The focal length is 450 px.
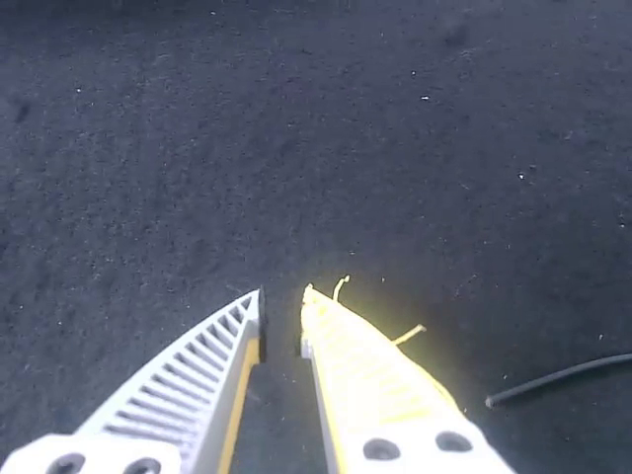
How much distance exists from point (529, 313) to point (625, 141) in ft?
0.351

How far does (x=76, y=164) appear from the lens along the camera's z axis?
9.62 inches

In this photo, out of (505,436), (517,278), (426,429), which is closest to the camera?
(426,429)

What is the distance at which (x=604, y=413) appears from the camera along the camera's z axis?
15.9 cm

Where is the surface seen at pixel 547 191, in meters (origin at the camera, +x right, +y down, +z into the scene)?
(0.111, -0.018, 0.207)

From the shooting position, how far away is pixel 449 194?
0.689 feet

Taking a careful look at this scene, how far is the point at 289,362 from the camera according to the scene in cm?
17.8

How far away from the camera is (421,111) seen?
0.238 m

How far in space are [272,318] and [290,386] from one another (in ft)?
0.094

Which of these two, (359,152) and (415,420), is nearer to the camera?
(415,420)

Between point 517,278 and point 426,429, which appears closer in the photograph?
point 426,429

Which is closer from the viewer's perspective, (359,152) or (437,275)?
(437,275)

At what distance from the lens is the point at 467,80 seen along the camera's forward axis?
0.247 m

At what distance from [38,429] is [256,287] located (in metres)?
0.100

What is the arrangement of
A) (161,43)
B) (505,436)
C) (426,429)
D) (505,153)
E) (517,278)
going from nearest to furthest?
(426,429) → (505,436) → (517,278) → (505,153) → (161,43)

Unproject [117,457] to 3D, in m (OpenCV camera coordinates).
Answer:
(-0.029, 0.035, 0.069)

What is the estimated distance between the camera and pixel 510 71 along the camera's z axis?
24.8 cm

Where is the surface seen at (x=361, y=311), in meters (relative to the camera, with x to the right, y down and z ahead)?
(0.024, 0.033, 0.185)

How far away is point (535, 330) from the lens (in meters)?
0.176

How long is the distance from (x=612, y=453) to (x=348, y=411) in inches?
4.99

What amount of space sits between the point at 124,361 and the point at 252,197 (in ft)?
0.302

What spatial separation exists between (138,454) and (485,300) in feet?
0.496

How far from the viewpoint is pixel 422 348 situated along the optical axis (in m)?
0.176
